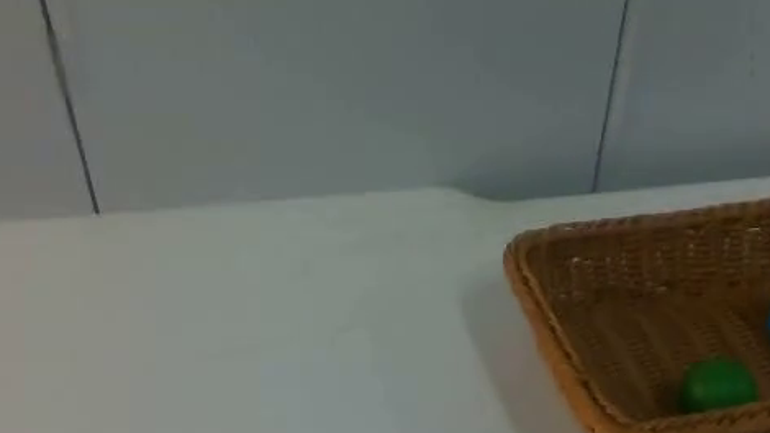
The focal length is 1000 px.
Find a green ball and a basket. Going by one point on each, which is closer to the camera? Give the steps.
Green ball: pixel (716, 384), depth ~ 57.5 cm
Basket: pixel (629, 299), depth ~ 68.4 cm
Comparison: 57.5 < 68.4
Closer: green ball
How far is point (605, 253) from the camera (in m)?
0.666
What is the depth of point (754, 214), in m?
0.685
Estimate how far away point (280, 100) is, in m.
0.730
